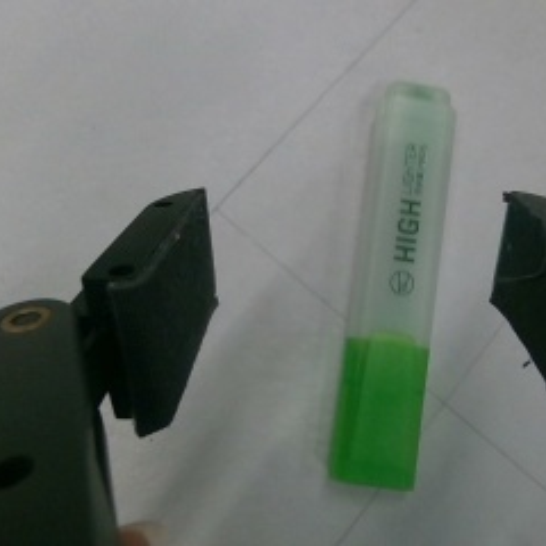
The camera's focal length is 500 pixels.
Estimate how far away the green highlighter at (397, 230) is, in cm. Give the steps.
True size ≈ 12.0 cm
Edges: (369, 485), (414, 85)
Size in the image = √((414 − 369)² + (485 − 85)²) = 403 px
Depth = focal length × true size / size in the image = 500 × 12.0 / 403 = 14.9 cm
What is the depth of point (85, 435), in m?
0.06
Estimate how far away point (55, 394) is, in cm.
6.1
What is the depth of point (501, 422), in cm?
15.1
